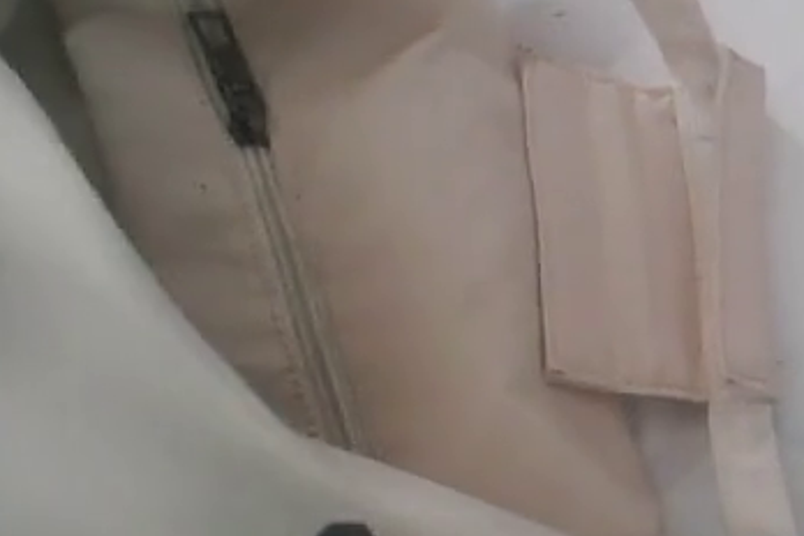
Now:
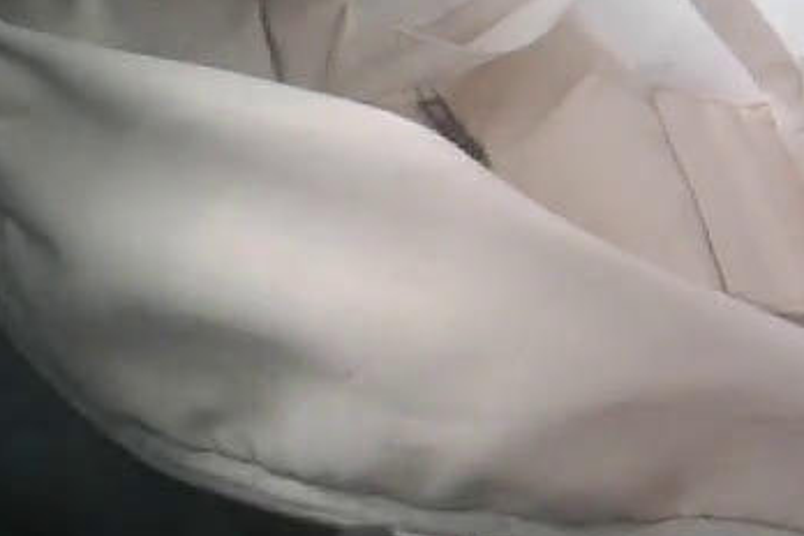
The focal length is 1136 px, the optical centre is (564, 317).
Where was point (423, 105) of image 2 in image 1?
[194, 18]
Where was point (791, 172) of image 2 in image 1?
[677, 194]
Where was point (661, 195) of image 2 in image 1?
[493, 214]
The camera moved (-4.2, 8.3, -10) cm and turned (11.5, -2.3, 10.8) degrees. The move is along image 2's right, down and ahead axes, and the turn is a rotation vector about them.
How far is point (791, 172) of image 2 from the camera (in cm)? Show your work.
In image 1: (677, 194)
Lens distortion: small
With the camera's turn undone = (677, 194) rotated by (-11.5, 2.3, -10.8) degrees = (719, 398)
Parallax in y = 398 − 172 = 226 px
Pixels from centre = 398 − 317 = 81 px
Depth = (focal length × move down − pixels from centre × move ahead) / parallax = (1136 × 8.3 − 81 × (-10)) / 226 = (9428.8 − (-810)) / 226 = 10238.8 / 226 = 45.3 cm
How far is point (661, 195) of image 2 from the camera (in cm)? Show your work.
In image 1: (493, 214)
Lens distortion: small
With the camera's turn undone = (493, 214) rotated by (-11.5, 2.3, -10.8) degrees = (542, 452)
Parallax in y = 452 − 195 = 257 px
Pixels from centre = 452 − 317 = 135 px
Depth = (focal length × move down − pixels from centre × move ahead) / parallax = (1136 × 8.3 − 135 × (-10)) / 257 = (9428.8 − (-1350)) / 257 = 10778.8 / 257 = 41.9 cm
